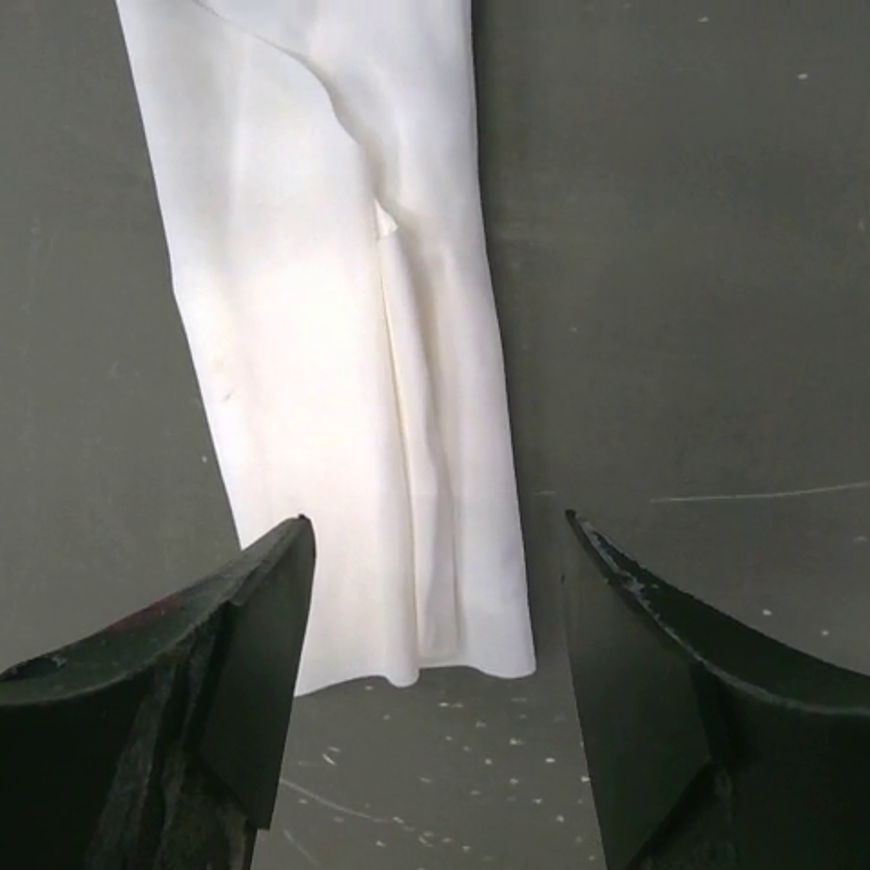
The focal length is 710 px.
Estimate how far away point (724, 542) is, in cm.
19.5
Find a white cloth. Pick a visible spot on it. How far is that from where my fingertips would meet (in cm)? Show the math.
Where the fingertips would meet: pixel (435, 537), depth ≈ 14.9 cm
White cloth: pixel (310, 125), depth ≈ 19.1 cm
Forward = object depth - fingertip depth = 19.1 - 14.9 = 4.2 cm
Right of the fingertips ≈ -3.5 cm
Down from the fingertips ≈ -10.5 cm
Straight-line distance = √(forward² + right² + down²) = √(4.2² + (-3.5)² + (-10.5)²) = 11.8 cm
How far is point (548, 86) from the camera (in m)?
0.18
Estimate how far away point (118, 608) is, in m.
0.23
